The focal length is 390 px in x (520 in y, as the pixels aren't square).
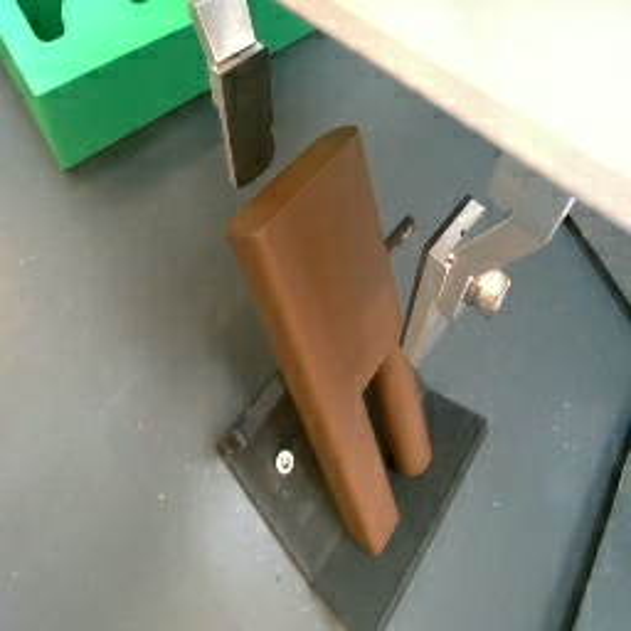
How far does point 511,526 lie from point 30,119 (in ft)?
1.187

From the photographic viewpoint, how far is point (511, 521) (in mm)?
264

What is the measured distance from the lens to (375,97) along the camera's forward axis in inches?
12.23

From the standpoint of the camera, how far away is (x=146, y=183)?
0.235 meters

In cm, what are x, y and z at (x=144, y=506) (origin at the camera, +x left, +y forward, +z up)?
(8.4, 19.7, -7.4)

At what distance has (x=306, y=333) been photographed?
14.4cm

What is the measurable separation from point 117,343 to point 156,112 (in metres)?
0.112

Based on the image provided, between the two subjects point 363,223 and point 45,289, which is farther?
point 45,289

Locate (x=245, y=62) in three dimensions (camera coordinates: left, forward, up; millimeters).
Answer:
(22, 134, 66)

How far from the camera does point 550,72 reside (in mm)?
60

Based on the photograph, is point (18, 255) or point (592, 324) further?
point (592, 324)

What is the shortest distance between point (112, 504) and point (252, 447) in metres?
0.073

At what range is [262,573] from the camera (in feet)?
0.681

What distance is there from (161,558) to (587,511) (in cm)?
30.1

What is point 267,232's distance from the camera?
0.413ft

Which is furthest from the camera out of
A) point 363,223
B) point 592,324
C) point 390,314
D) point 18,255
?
point 592,324

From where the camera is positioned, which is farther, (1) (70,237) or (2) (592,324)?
(2) (592,324)

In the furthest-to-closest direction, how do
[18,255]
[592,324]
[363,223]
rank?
[592,324] → [18,255] → [363,223]

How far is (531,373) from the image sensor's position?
299mm

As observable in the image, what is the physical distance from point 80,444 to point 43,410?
22 millimetres

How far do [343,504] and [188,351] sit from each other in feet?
0.350

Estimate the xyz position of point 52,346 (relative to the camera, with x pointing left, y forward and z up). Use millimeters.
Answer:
(134, 199, -12)

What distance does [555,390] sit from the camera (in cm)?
30.4
